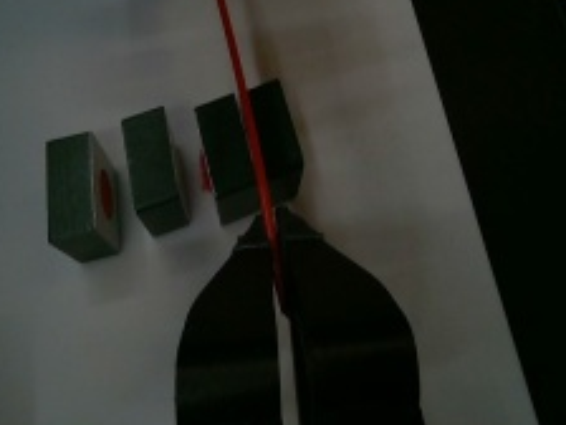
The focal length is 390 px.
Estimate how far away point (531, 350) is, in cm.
19.4
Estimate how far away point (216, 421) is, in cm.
7.6
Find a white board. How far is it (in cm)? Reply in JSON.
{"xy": [94, 49], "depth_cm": 22.8}
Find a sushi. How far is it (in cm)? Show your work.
Position in the image: (165, 170)
Edge pixels: (129, 176), (179, 168)
Size in pixels = √((179 − 129)² + (176 − 168)²) = 51 px
Physical size ≈ 2.2 cm
Depth = focal length × physical size / size in pixels = 390 × 2.2 / 51 = 16.8 cm
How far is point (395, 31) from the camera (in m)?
0.237
